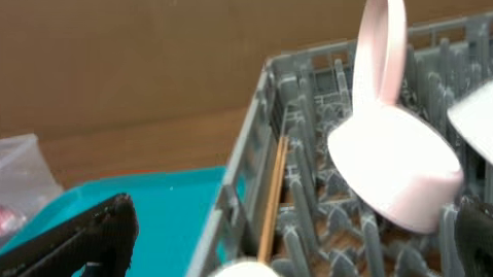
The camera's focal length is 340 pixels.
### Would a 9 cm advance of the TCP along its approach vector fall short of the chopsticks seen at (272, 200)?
Yes

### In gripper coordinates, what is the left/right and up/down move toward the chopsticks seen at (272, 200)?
To line the gripper up with the chopsticks seen at (272, 200) in its own frame, it should move 2.5 cm left and 18.5 cm down.

